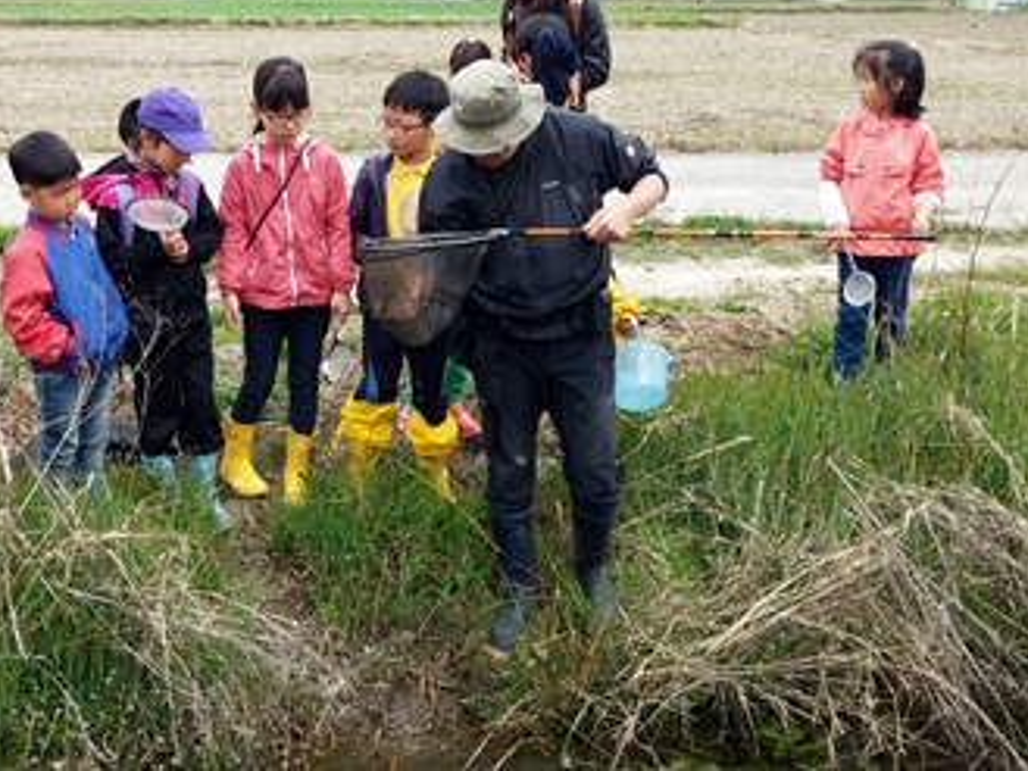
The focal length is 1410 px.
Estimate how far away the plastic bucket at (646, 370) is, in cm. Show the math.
Edge pixels: (643, 338), (643, 413)
Actual size ≈ 24.5 cm
Size in the image = 413 - 338 = 75 px
Distance = focal length × actual size / size in the image = 1410 × 24.5 / 75 = 460.6 cm
